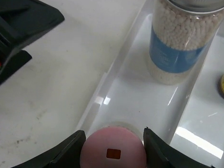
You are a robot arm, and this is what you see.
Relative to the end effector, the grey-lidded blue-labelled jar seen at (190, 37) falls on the right.
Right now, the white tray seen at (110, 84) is 12.4cm from the gripper tips.
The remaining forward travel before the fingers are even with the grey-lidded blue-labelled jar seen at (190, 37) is 6.2cm.
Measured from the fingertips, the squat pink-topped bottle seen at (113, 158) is 2.9cm away.
